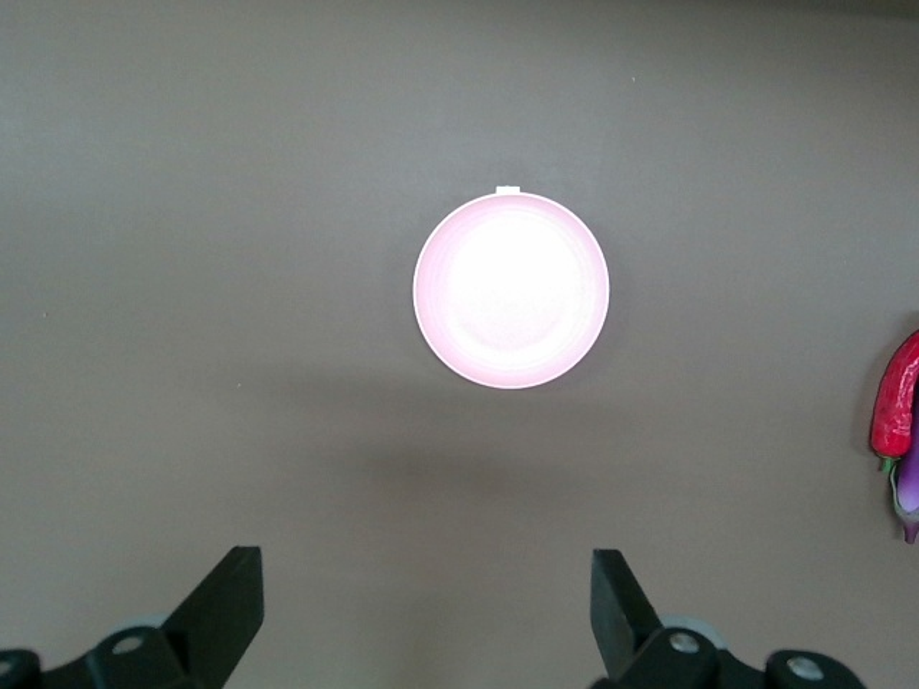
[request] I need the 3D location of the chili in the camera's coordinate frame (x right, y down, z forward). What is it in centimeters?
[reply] 45.0, 5.1, 57.3
